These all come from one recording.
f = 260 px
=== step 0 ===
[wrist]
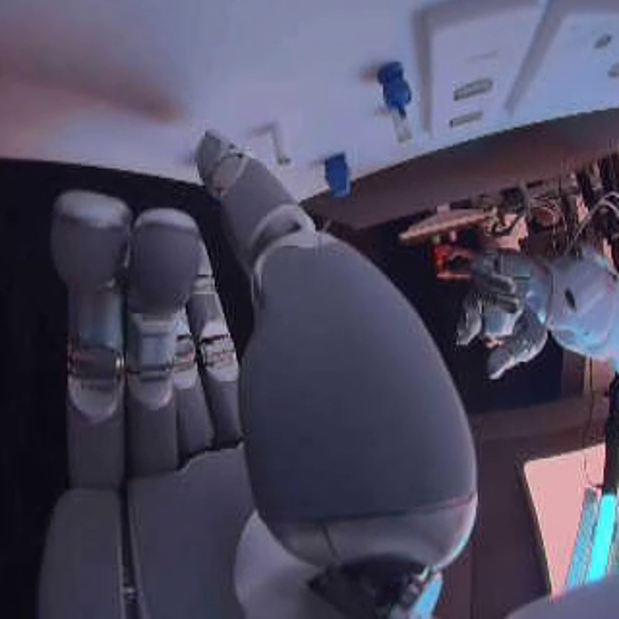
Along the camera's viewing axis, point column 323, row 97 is 119 mm out.
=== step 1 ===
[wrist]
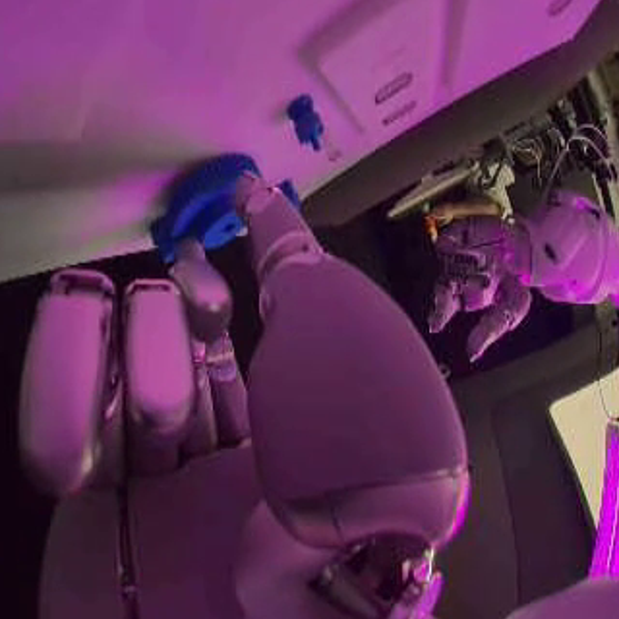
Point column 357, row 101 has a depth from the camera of 118 mm.
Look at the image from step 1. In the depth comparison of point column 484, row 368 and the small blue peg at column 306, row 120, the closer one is the small blue peg at column 306, row 120.
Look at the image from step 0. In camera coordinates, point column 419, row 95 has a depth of 129 mm.
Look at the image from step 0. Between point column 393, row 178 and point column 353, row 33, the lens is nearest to point column 353, row 33.
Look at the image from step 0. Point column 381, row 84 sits 109 mm from the camera.
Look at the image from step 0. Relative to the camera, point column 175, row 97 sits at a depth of 85 mm.
